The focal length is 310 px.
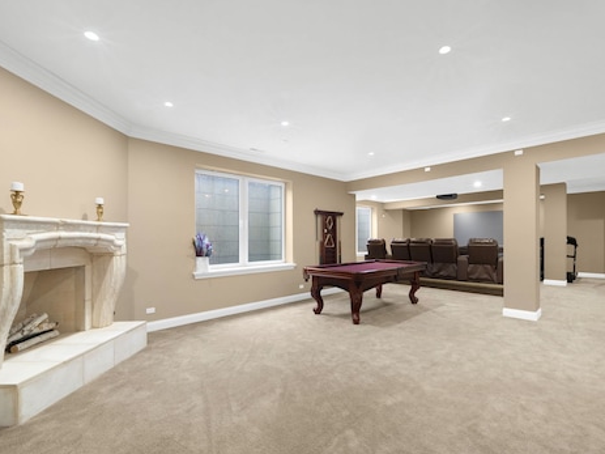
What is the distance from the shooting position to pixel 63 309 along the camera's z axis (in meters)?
3.25

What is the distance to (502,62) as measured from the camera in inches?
98.3

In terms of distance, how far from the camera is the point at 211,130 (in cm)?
426

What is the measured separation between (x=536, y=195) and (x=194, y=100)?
185 inches

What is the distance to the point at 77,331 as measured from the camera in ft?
10.6

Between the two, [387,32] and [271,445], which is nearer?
[271,445]

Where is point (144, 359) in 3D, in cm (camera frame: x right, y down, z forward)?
(-159, 136, 318)

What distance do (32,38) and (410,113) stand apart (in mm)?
3442

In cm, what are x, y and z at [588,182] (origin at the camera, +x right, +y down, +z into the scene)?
(726, -111, 728)

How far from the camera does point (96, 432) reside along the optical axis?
1.97 meters

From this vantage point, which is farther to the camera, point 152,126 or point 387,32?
point 152,126

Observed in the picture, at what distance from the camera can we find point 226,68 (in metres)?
2.79

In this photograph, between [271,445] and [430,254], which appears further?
[430,254]

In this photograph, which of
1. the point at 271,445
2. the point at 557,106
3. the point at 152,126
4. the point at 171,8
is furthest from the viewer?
the point at 152,126

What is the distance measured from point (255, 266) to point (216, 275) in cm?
81

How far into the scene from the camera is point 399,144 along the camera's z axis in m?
4.75

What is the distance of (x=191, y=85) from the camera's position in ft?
10.2

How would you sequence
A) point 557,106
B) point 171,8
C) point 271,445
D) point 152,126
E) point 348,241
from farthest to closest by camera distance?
point 348,241, point 152,126, point 557,106, point 171,8, point 271,445

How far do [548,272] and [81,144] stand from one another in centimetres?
951

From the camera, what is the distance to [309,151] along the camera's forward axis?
5.15 metres

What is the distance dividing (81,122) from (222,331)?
9.23 feet

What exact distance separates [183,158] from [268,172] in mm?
1509

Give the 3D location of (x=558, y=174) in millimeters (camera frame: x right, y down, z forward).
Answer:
(4759, -953, 5371)
